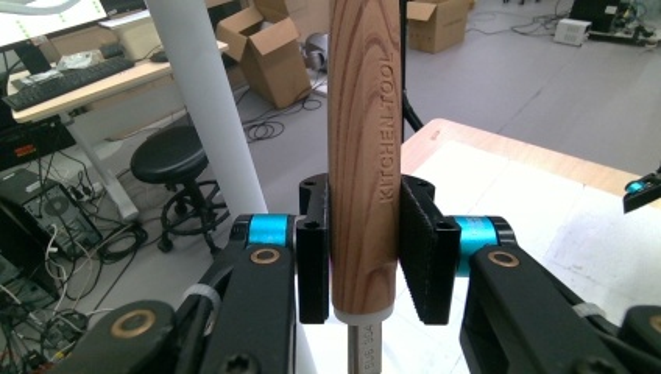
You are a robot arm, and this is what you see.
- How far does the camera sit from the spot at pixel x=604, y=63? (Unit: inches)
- It's roughly 92.9 in from the lens.
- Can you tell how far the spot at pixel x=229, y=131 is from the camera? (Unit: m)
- It's 0.142 m away.
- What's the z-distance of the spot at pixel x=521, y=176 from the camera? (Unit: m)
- Maybe 0.615 m.
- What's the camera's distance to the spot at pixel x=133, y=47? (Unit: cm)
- Depth: 142.3 cm.
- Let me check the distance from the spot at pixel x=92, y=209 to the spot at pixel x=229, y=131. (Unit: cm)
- About 189.7 cm, straight-line.
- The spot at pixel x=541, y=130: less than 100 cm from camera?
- Nope
